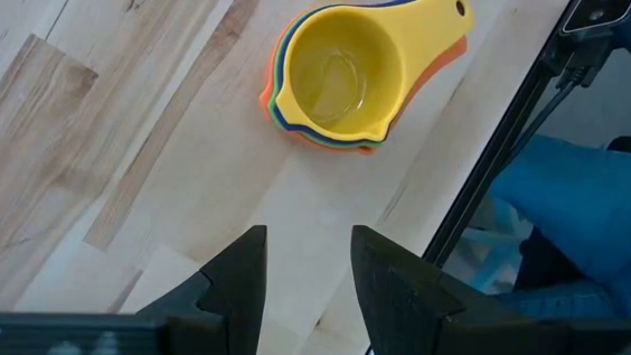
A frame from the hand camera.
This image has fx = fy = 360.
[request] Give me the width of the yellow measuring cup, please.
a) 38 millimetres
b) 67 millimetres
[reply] b
